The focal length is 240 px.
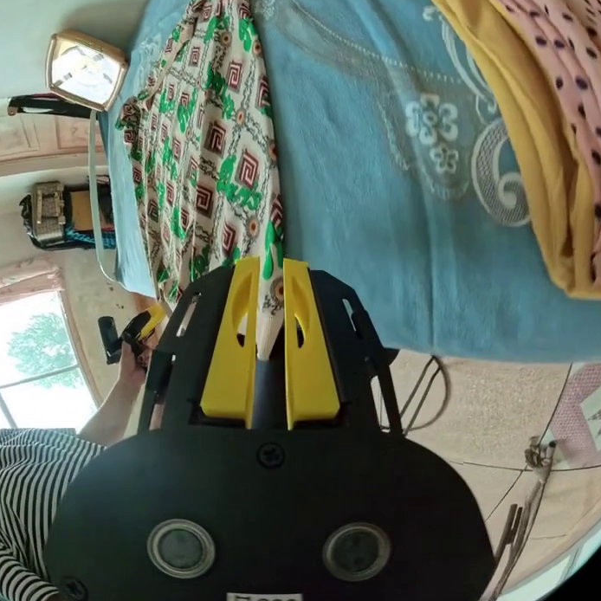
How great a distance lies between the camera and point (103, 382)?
7.656 feet

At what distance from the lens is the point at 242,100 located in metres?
0.194

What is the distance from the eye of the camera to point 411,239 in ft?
0.492

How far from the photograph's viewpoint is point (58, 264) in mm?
1713

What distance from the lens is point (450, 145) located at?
0.366 feet

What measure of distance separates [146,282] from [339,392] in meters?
0.701

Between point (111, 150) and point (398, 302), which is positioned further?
point (111, 150)

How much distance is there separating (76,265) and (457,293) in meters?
3.043

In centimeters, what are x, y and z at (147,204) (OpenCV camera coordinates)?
(-33.0, -20.2, 43.4)

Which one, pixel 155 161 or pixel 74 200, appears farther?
pixel 74 200

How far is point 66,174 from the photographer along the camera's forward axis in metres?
1.154

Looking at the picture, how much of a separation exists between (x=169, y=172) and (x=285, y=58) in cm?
29.6

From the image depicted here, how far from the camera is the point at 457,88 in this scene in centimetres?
9.3

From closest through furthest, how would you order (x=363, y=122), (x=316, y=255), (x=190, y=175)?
1. (x=363, y=122)
2. (x=316, y=255)
3. (x=190, y=175)

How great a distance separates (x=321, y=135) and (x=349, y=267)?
10.7 cm

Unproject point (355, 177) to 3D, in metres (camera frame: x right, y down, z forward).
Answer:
(0.042, -0.088, 0.161)

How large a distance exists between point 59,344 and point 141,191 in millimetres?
2948

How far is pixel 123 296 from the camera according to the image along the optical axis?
2.419m

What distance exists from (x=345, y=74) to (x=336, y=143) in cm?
5.7

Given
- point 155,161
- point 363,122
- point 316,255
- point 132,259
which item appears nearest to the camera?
point 363,122

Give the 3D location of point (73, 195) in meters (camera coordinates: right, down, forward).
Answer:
(-1.912, -0.837, 1.348)

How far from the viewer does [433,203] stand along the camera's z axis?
0.435ft

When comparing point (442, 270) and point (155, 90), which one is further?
point (155, 90)
